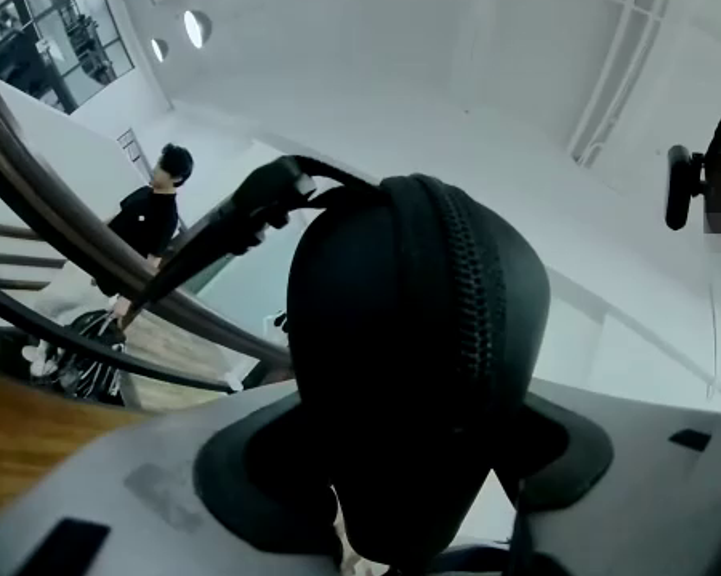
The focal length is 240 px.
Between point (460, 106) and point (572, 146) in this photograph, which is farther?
point (460, 106)

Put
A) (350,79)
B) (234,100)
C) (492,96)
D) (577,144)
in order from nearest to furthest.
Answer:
(577,144) < (492,96) < (350,79) < (234,100)

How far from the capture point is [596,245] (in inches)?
41.16

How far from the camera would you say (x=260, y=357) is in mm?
871

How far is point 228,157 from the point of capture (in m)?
2.496

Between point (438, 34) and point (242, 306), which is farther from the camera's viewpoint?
point (242, 306)

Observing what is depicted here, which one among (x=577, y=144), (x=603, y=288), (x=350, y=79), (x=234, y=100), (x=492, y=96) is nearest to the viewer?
(x=603, y=288)

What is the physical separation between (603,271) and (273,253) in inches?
151.85

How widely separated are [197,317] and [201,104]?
182.42 inches

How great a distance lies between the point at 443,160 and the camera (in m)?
1.518

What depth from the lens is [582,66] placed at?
2.764ft

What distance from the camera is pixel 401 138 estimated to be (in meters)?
1.689

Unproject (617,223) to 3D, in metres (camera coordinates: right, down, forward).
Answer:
(1.750, -0.397, 1.061)

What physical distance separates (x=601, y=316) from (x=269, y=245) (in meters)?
3.964

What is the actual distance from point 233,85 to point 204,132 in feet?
3.048

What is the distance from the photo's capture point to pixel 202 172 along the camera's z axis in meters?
2.472

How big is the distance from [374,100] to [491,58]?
3.917ft

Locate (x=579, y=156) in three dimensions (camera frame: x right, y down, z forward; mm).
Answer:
(1752, -1046, 1288)

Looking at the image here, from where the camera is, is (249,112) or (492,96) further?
(249,112)

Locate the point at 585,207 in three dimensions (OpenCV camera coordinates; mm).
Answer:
(1531, -523, 1164)

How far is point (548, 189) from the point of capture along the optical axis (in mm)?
1273

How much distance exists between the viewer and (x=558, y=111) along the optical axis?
1.238 m

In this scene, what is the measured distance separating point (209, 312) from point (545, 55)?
257.6 centimetres
